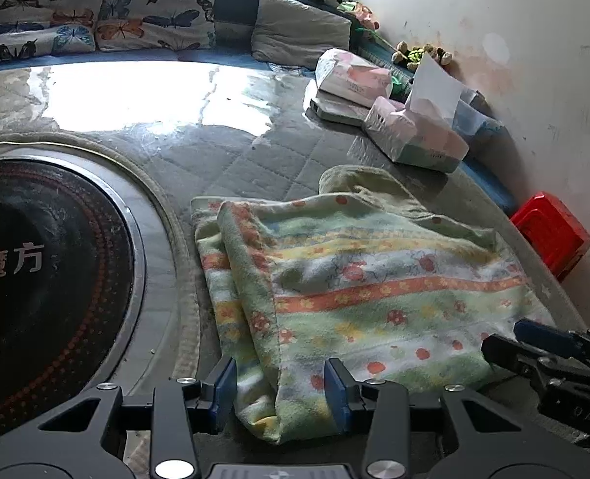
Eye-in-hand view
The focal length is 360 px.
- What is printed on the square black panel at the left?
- The black panel is round, not square, and it has pale Chinese characters on it.
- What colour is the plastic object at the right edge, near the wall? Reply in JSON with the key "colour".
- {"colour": "red"}
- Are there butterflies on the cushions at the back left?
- Yes, there are.
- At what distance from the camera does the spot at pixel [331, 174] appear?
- Depth: 0.306 m.
